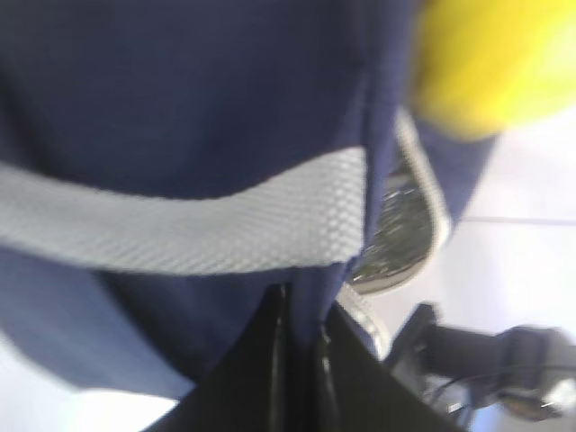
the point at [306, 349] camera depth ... 0.087m
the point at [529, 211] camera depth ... 0.752m
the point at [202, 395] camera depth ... 0.070m
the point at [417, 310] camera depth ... 0.637m
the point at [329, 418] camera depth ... 0.064m
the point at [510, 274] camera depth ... 0.804m
